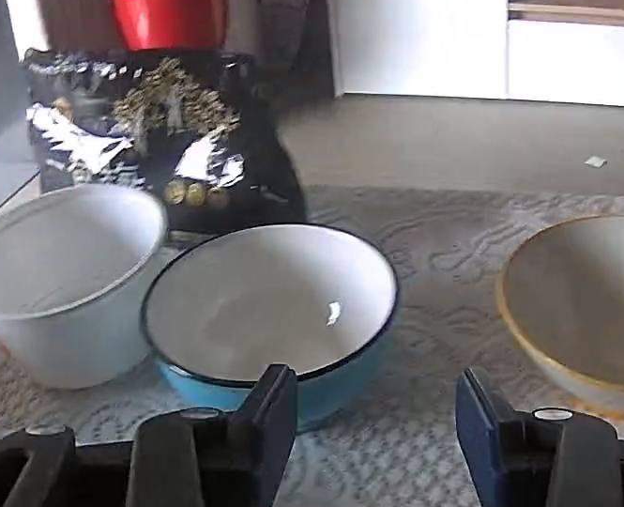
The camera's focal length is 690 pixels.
Tell me the distance from the viewpoint to the tablecloth at (440, 232). Answer in millimetres. Use a full sentence.
The photo places the tablecloth at (440, 232) at a depth of 540 mm.
How far away from the viewer does point (493, 184) sit in millimetres? Use a full sentence.
In this image, the depth of point (493, 184) is roughly 1404 mm.
Tell me: the bag at (161, 145) or point (88, 419), which is nearer the camera? Use a full sentence.
Between the bag at (161, 145) and point (88, 419), the one that comes first in depth is point (88, 419).
